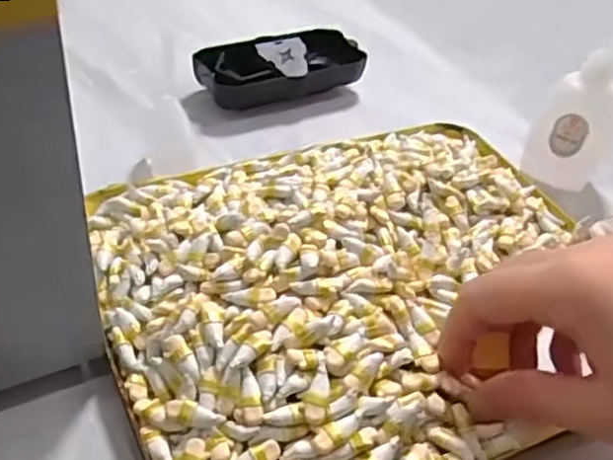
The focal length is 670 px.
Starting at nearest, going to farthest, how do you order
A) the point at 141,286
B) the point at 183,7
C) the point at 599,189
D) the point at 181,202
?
the point at 141,286 → the point at 181,202 → the point at 599,189 → the point at 183,7

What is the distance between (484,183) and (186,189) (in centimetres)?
15.7

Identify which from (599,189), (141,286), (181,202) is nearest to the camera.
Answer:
(141,286)

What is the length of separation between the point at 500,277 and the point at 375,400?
6.4cm

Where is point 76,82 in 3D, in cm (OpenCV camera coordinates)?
(-14.8, -9.5, 43.0)

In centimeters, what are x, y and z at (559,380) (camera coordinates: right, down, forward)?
(9.0, 5.4, 24.3)

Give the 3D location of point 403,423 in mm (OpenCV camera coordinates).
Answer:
(35, 71, 248)

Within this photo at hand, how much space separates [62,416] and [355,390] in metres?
0.116

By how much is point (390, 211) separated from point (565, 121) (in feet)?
0.418

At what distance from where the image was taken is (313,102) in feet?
1.479

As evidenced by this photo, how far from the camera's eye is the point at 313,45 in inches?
17.79

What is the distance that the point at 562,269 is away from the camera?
0.229m

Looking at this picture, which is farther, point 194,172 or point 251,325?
point 194,172

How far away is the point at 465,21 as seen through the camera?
57.4 centimetres

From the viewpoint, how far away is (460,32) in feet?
1.842

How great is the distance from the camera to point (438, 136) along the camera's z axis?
412 mm

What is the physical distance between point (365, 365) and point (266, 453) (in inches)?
1.96

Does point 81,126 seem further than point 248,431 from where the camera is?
Yes

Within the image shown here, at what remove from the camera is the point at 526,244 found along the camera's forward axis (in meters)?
0.338

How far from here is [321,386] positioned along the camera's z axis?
0.252 m

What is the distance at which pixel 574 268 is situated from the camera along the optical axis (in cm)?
22.8

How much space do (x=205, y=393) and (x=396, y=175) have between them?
0.154 m

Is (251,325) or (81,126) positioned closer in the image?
(251,325)
